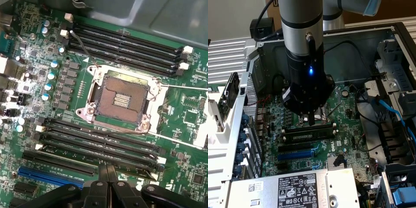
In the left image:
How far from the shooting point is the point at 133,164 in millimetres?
217

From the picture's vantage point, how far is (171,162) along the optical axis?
0.727ft

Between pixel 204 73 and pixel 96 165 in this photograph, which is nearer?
pixel 96 165

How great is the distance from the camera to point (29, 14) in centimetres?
21.3

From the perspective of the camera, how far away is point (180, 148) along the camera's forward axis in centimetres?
22.3

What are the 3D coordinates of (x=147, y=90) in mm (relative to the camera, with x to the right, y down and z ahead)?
(54, -17, 217)

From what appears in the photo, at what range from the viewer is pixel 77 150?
0.696ft

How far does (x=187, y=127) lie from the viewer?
225 millimetres

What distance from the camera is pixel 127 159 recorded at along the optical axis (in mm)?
215

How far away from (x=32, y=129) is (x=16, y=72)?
0.249 ft

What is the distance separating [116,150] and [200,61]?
0.521 feet

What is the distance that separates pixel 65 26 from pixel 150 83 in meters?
0.13

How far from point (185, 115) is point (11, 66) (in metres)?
0.23

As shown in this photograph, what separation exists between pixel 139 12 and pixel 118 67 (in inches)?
2.54

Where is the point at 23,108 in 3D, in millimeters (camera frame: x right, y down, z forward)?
(-101, 6, 210)

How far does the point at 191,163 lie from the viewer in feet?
0.73

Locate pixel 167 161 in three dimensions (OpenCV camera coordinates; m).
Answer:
(0.080, 0.074, 0.222)

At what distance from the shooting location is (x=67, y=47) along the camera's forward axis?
21.0 cm

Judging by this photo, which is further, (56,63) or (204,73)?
(204,73)

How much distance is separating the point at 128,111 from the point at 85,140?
0.214 feet

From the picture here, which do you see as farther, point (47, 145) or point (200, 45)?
point (200, 45)
